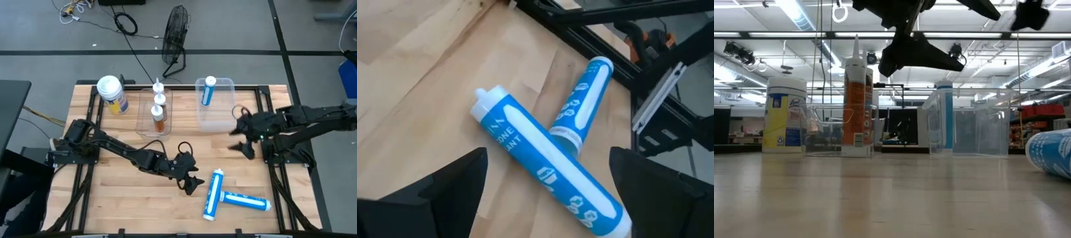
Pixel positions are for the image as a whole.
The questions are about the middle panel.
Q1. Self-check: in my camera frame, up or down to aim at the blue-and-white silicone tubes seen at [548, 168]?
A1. down

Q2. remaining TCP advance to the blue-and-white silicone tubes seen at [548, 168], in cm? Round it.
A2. about 10 cm

